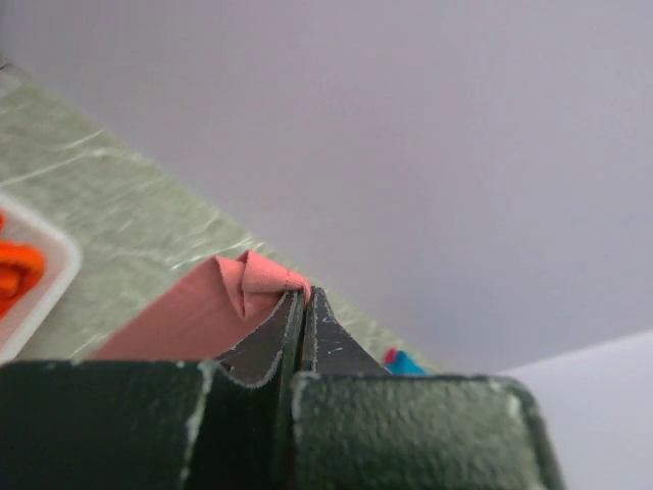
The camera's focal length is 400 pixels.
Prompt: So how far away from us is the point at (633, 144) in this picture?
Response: roughly 55 centimetres

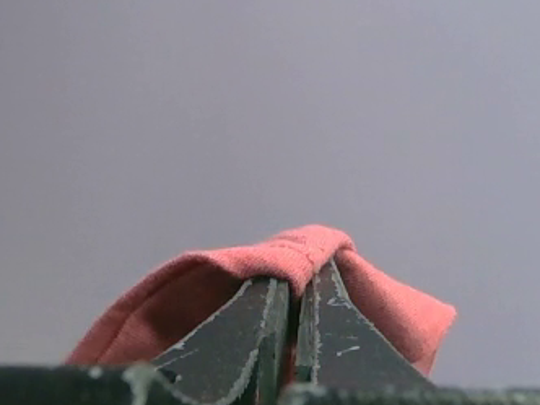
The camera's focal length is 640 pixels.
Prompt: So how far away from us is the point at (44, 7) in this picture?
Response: roughly 69 centimetres

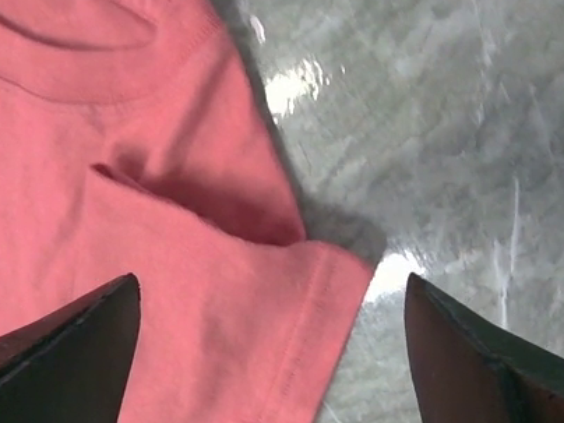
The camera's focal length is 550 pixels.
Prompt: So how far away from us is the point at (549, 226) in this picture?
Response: roughly 17 centimetres

